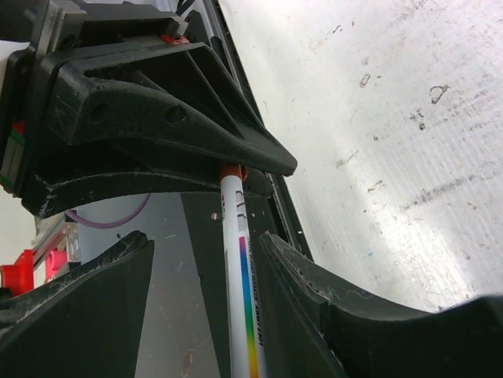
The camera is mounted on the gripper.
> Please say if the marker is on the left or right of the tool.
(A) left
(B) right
(B) right
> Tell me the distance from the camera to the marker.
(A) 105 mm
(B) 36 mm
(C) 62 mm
(A) 105 mm
